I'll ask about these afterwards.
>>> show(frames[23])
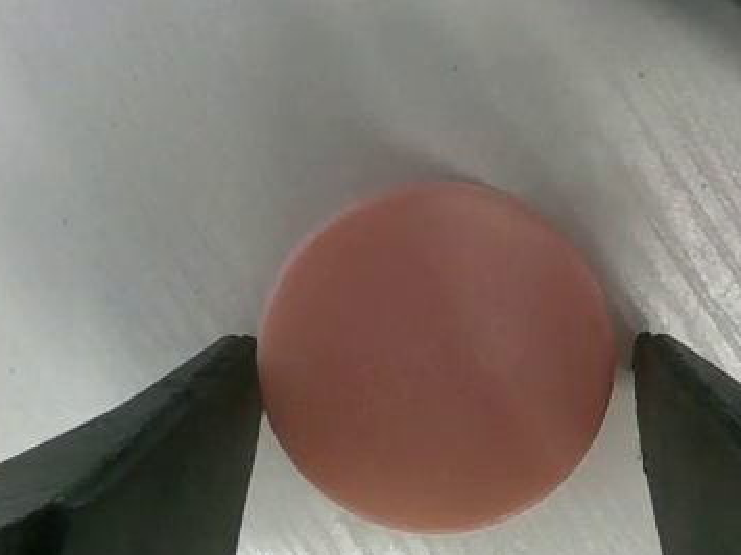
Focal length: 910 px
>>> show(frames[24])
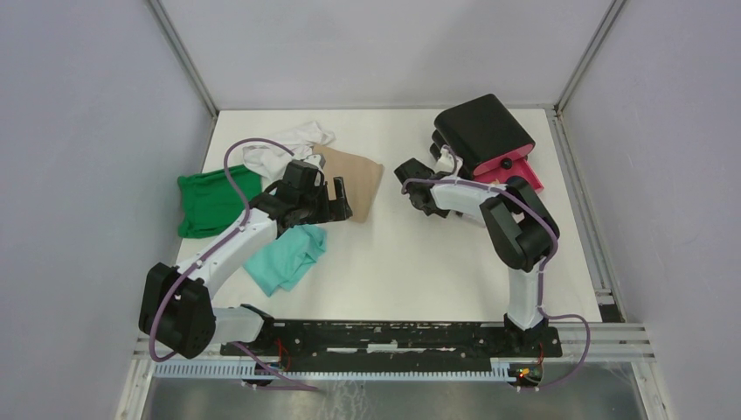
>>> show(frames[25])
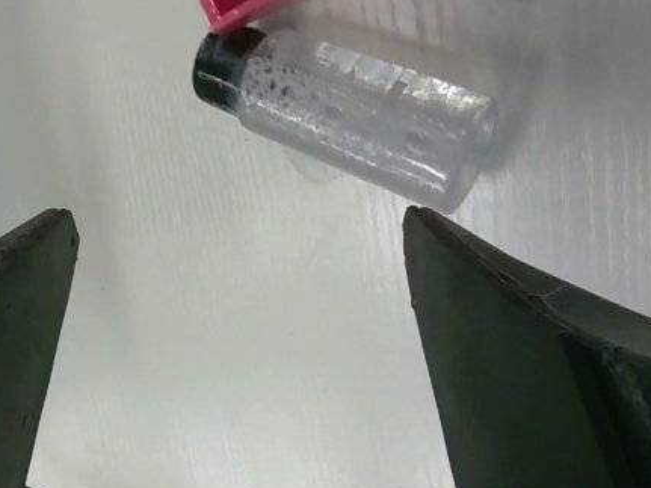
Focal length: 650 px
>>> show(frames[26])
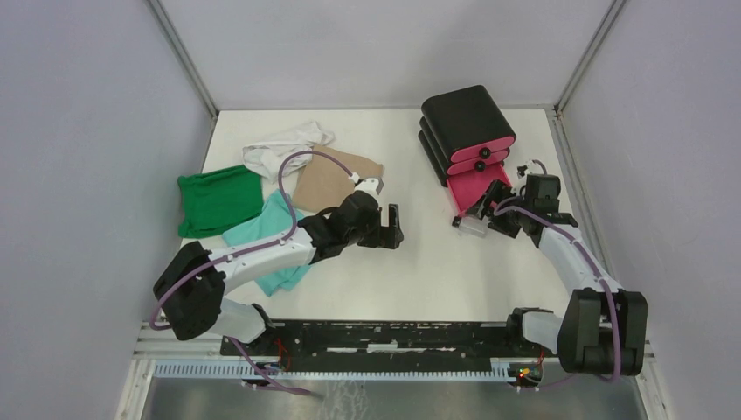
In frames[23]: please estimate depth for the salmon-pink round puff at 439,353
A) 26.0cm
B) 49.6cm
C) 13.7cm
C) 13.7cm

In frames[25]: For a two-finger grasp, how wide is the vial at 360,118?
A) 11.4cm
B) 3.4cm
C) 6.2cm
B) 3.4cm

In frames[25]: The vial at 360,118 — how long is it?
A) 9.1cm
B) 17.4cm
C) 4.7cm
A) 9.1cm

